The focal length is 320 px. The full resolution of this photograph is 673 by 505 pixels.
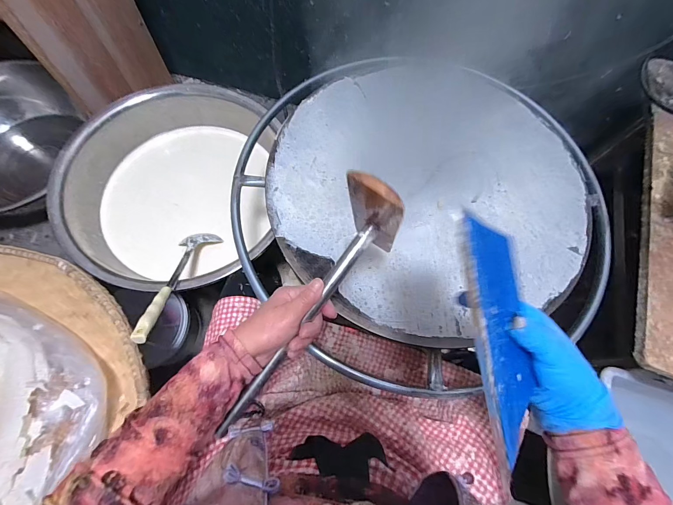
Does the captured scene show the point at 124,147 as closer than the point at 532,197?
No

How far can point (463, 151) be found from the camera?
61.9 cm

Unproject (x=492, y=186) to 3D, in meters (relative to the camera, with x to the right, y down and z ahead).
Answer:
(0.288, -0.122, 0.599)

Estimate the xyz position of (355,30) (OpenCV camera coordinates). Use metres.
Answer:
(0.060, -0.689, 1.009)

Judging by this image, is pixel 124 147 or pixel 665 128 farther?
pixel 124 147

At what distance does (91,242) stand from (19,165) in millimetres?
713

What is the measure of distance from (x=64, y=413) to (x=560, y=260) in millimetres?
899

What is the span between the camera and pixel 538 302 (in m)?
0.519

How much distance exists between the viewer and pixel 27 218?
1.088 meters

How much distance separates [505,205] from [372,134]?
278mm

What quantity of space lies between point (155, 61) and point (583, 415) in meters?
1.328

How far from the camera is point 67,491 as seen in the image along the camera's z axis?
274 millimetres

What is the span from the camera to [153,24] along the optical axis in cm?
113.9

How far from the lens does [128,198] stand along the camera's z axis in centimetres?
82.2

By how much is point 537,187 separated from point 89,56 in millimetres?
1116

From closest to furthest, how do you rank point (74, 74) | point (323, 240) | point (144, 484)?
point (144, 484), point (323, 240), point (74, 74)

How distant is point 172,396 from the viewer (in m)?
0.306

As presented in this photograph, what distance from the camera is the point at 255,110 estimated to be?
0.878m

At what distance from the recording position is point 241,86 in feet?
4.253

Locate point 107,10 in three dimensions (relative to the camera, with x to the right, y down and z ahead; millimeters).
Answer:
(-594, -627, 842)

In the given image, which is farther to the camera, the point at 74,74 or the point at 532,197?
the point at 74,74

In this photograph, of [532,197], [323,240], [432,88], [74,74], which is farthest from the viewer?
[74,74]

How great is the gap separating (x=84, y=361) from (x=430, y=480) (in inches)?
24.21
